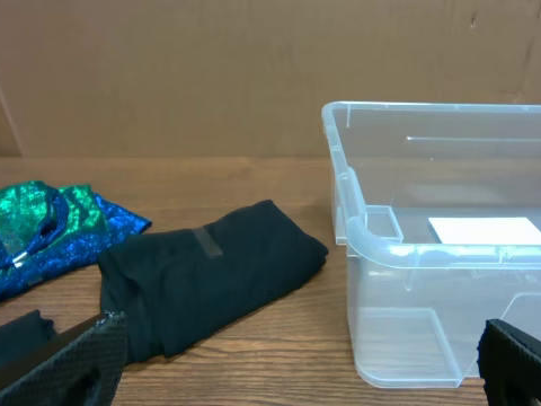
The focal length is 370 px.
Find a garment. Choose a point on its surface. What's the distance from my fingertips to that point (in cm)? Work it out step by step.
Where the fingertips would meet: at (297, 334), depth ≈ 9.5 cm
Garment: at (188, 277), depth ≈ 31.1 cm
Forward = object depth − fingertip depth = 31.1 − 9.5 = 21.6 cm
Right of the fingertips ≈ -9.5 cm
Down from the fingertips ≈ 2.9 cm
Total distance = √(forward² + right² + down²) = √(21.6² + (-9.5)² + 2.9²) = 23.8 cm
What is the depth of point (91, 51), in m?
0.53
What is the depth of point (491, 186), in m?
0.46
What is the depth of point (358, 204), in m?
0.22
